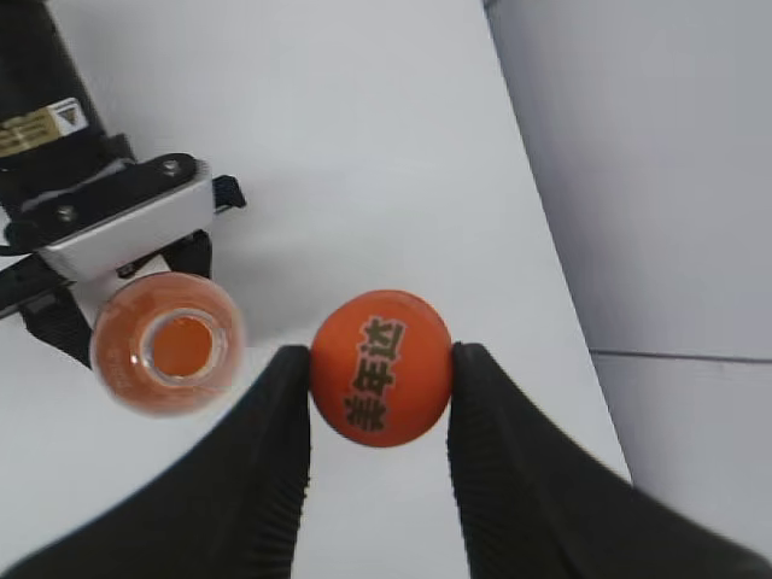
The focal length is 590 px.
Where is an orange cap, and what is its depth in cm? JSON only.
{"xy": [381, 367], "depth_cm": 11.1}
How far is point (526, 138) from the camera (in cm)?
63.0
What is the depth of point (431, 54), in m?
0.517
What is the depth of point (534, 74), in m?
0.594
